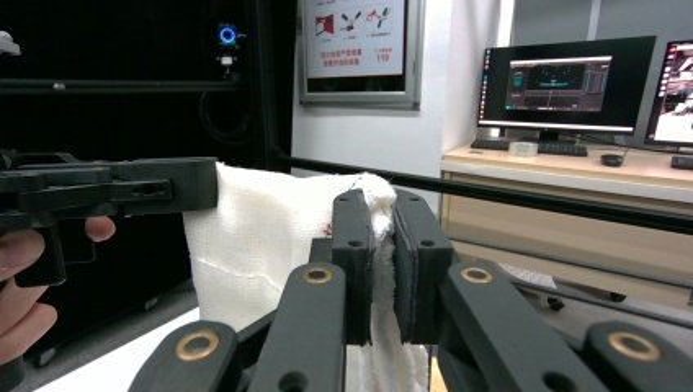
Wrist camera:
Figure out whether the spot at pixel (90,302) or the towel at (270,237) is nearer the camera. The towel at (270,237).
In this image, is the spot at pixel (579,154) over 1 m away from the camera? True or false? True.
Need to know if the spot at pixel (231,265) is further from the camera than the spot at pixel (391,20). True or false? False.
